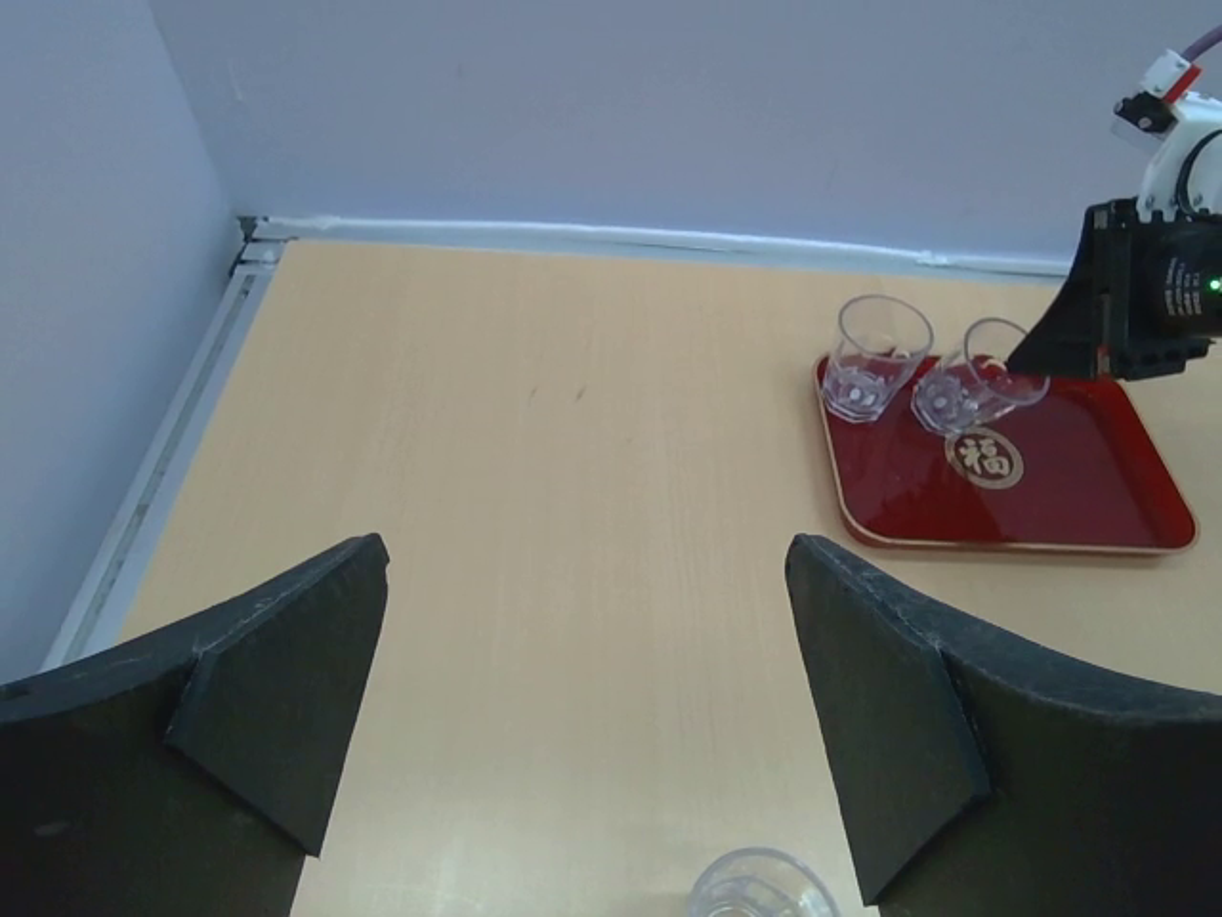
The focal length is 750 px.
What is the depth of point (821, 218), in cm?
65.0
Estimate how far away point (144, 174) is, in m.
0.52
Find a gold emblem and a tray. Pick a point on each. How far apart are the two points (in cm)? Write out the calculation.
Gold emblem: at (982, 453), depth: about 52.7 cm
Tray: at (1062, 476), depth: about 51.8 cm
Offset across the image: about 5.5 cm
Depth offset = 52.7 - 51.8 = 0.9 cm
Straight-line distance = sqrt(offset across the image^2 + depth offset^2) = sqrt(5.5^2 + 0.9^2) = 5.6 cm
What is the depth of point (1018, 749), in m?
0.07
